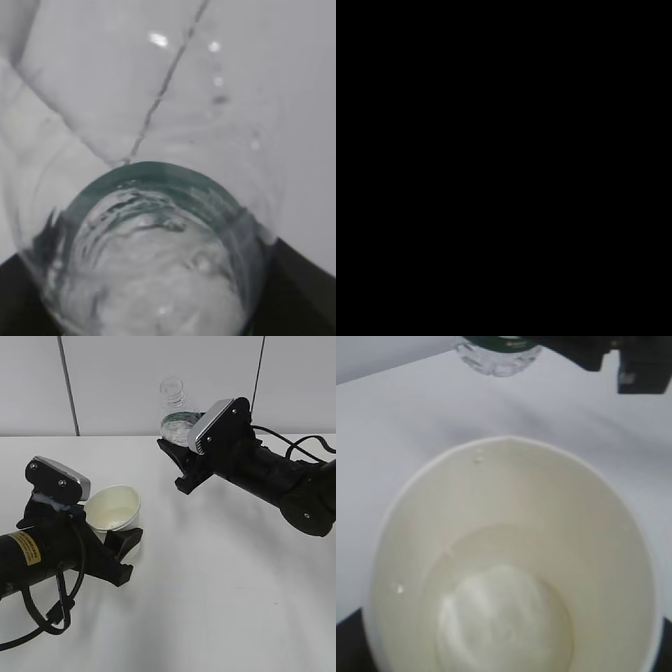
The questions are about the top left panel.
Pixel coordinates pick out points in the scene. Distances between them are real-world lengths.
the spot at pixel x=245, y=321 distance from the spot at pixel x=51, y=320: 54 mm
more distant of the spot at pixel x=268, y=262 / the spot at pixel x=332, y=313: The spot at pixel x=268, y=262
shallower of the spot at pixel x=31, y=315 and the spot at pixel x=245, y=321: The spot at pixel x=31, y=315
the spot at pixel x=322, y=143 z-depth: 336 mm
